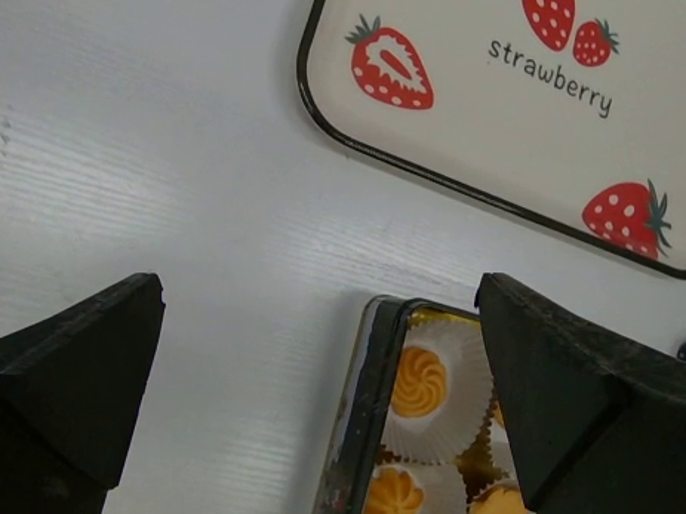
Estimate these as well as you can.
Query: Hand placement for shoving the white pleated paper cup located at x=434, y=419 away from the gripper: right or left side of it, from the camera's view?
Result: left
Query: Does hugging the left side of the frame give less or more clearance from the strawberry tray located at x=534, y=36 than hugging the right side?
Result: more
